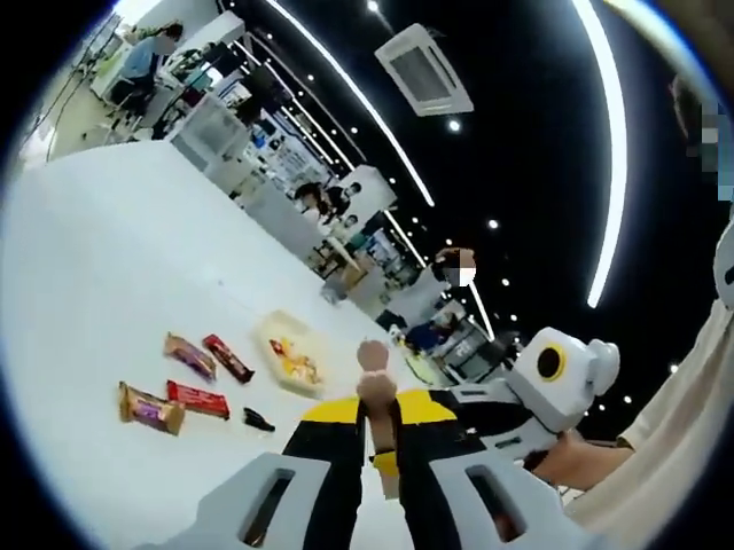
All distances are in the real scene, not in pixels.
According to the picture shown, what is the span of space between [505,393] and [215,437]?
312mm

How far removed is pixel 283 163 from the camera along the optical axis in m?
5.085

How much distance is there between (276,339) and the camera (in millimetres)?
481

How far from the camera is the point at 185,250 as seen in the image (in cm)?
39.2

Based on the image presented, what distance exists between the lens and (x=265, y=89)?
175.7cm

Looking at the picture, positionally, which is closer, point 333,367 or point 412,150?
point 333,367

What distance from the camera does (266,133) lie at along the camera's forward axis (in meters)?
4.785

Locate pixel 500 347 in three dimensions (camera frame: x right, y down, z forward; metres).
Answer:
(1.190, 0.599, 1.991)

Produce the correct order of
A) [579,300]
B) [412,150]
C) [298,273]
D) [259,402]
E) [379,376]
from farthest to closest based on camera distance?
[412,150], [579,300], [298,273], [259,402], [379,376]

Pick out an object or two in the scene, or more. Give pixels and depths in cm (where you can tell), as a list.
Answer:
- pale container [279, 324]: 52.9 cm
- white table [103, 264]

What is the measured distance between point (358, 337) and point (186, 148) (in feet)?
5.717

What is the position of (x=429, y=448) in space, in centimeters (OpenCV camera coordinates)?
(1.7, 5.1, 6.1)

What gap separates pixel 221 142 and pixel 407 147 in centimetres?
316.3

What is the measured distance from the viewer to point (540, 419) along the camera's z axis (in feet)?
0.417

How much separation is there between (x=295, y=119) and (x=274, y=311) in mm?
6302

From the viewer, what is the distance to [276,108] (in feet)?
6.540

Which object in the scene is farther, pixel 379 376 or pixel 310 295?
pixel 310 295

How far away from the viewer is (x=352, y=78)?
2.662 m
